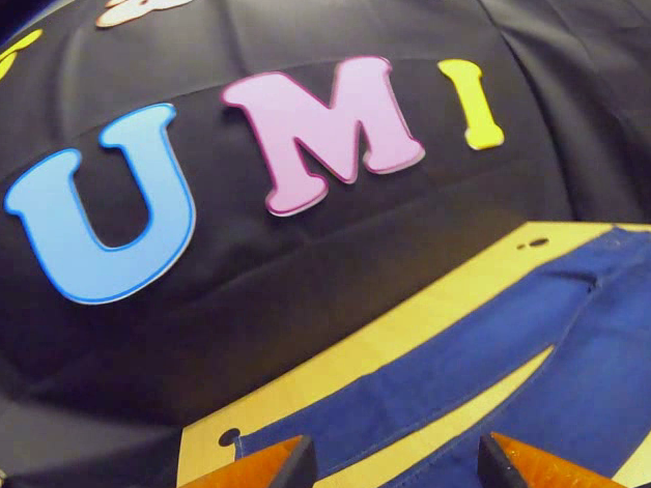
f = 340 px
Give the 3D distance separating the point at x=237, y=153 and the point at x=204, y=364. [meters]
0.396 m
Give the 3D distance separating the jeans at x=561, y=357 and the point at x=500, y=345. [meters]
0.104 m
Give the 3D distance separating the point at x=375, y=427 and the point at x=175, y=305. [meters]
0.367 m
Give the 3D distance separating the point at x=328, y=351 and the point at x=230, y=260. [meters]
0.270 m
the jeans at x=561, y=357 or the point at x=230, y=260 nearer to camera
the jeans at x=561, y=357
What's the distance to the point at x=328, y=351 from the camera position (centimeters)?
60.1 cm
